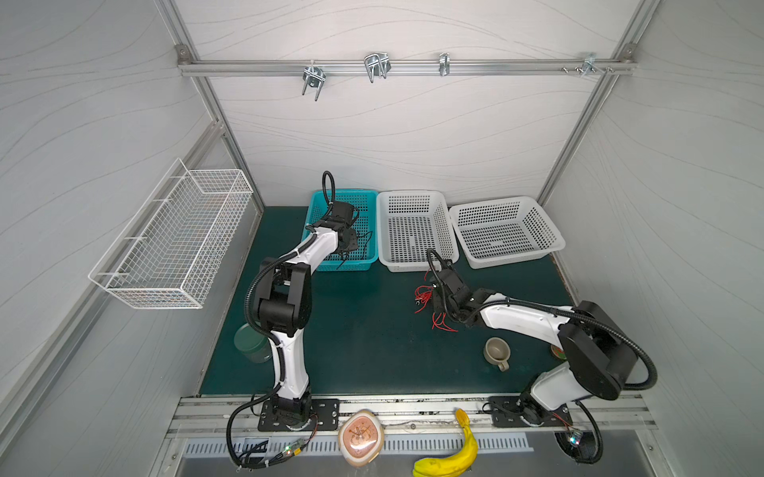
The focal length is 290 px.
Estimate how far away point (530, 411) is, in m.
0.66
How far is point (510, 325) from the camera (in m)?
0.58
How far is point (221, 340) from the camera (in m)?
0.89
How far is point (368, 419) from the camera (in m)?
0.72
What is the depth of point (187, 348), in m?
0.80
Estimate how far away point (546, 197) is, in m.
1.21
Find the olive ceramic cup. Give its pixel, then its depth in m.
(497, 351), 0.855 m
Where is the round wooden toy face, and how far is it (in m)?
(361, 429), 0.708 m
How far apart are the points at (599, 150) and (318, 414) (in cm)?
114.4
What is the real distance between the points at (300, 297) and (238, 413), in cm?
36.9
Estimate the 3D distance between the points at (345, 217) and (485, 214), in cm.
52.8
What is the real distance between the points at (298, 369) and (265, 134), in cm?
79.7
